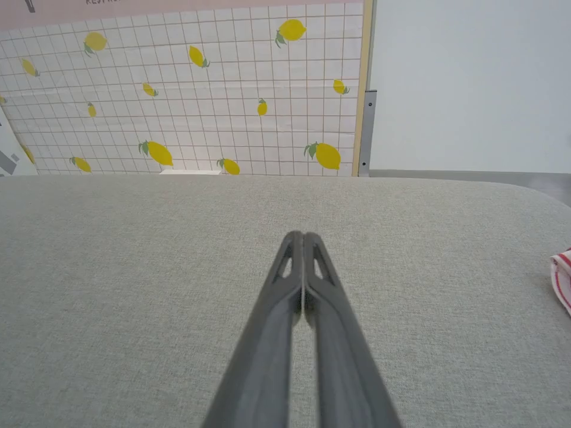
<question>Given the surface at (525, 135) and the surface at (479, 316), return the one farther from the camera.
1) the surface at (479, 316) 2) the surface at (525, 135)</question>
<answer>2)</answer>
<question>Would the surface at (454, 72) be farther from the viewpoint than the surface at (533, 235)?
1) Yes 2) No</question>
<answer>1)</answer>
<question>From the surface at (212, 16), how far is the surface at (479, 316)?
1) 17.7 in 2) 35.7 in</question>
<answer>2)</answer>
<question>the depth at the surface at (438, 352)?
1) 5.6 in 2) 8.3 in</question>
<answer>2)</answer>
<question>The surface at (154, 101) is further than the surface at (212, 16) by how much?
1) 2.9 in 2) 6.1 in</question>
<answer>2)</answer>
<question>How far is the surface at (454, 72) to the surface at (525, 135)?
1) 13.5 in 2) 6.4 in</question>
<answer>1)</answer>
